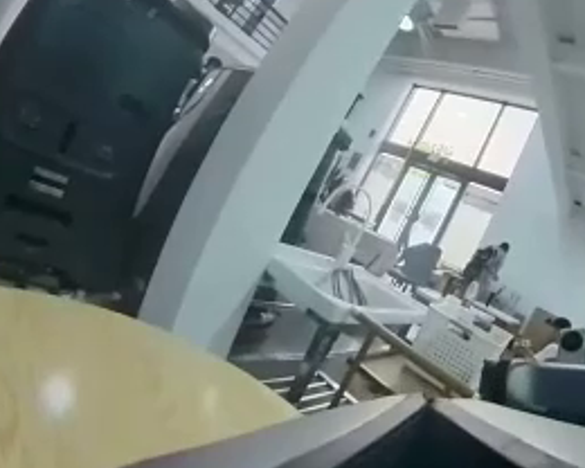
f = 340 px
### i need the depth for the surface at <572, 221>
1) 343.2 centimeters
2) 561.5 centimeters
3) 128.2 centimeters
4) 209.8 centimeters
1) 343.2 centimeters

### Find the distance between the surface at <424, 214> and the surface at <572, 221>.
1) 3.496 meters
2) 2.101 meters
2) 2.101 meters

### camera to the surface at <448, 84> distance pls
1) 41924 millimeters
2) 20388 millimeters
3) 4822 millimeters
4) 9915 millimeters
3) 4822 millimeters

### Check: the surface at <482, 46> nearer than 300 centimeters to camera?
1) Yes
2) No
2) No

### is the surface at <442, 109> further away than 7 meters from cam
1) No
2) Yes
1) No

